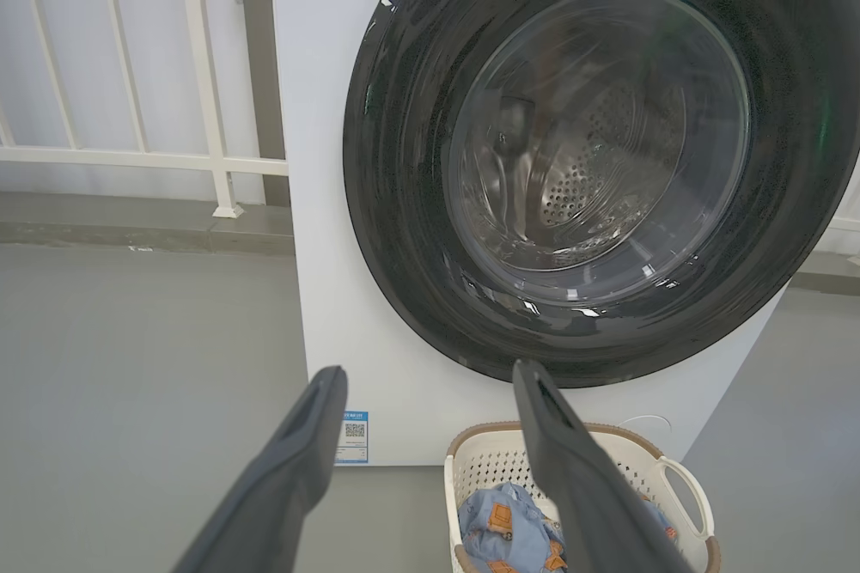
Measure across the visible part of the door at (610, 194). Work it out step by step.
True size ≈ 46.6 cm
Edges: (346, 194), (843, 194)
Size in pixels = 843 - 346 = 497 px
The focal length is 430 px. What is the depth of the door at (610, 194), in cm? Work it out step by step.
Distance from the camera = focal length * true size / size in pixels = 430 * 46.6 / 497 = 40.3 cm
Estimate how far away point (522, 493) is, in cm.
57.8
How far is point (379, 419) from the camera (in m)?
0.554
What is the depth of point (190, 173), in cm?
125.6
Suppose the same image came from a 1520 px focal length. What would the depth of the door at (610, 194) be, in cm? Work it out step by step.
Distance from the camera = focal length * true size / size in pixels = 1520 * 46.6 / 497 = 142.5 cm
